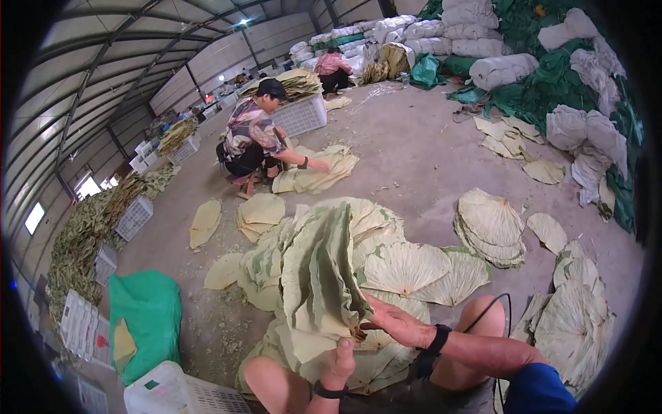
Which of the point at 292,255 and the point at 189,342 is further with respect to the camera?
the point at 189,342

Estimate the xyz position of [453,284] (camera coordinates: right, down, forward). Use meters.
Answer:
(0.505, 0.354, 0.690)

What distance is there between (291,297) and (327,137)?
1.769m

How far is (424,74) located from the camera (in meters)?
2.027

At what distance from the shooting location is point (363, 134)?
5.548ft

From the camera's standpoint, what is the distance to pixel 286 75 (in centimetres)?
168.3

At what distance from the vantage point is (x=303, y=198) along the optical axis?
1.441 m

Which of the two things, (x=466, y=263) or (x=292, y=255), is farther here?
(x=466, y=263)

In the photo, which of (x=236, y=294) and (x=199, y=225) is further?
(x=199, y=225)

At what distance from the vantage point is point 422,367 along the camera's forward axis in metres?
0.453

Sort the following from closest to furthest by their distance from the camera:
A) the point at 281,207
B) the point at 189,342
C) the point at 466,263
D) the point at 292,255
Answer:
1. the point at 292,255
2. the point at 466,263
3. the point at 189,342
4. the point at 281,207

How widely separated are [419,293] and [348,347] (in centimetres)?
59.3

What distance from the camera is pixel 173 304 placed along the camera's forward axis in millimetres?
937

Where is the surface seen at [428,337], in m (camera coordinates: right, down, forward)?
(0.156, 0.218, 0.246)

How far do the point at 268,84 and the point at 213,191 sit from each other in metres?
1.261

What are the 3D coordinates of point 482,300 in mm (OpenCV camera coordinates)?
(308, 207, 298)

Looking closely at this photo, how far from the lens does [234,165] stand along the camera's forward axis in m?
1.348

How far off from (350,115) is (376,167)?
97.6 cm

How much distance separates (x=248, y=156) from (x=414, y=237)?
1219 millimetres

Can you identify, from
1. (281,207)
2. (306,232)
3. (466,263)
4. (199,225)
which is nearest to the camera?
(306,232)

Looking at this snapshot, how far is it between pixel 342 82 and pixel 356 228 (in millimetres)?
2385

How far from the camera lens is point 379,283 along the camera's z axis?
783 mm

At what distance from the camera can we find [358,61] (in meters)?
3.301
